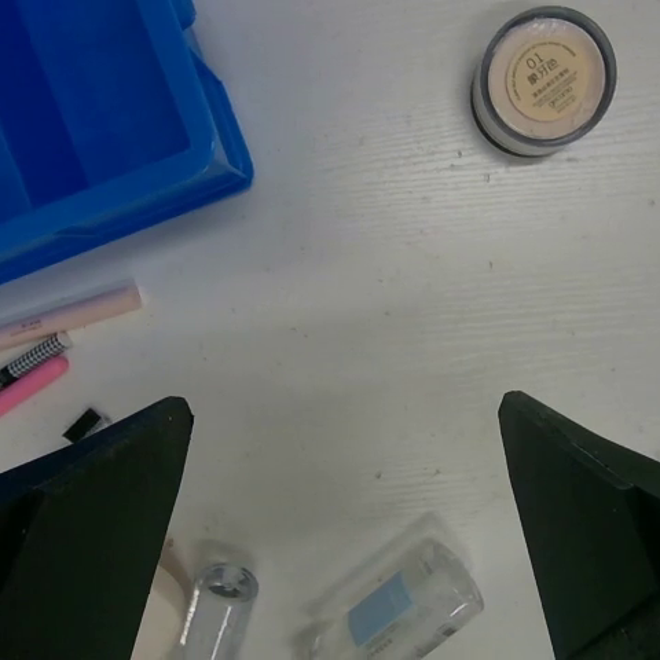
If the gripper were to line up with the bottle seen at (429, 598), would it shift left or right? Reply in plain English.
That's right.
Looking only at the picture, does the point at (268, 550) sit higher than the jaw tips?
No.
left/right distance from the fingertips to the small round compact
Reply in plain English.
Maybe 89 mm to the right.
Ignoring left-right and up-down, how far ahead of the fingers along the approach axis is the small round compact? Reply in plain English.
Approximately 164 mm.
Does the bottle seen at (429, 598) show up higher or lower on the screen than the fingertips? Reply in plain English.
The bottle seen at (429, 598) is lower in the photo.
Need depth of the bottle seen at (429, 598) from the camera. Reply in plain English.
Maybe 273 mm.
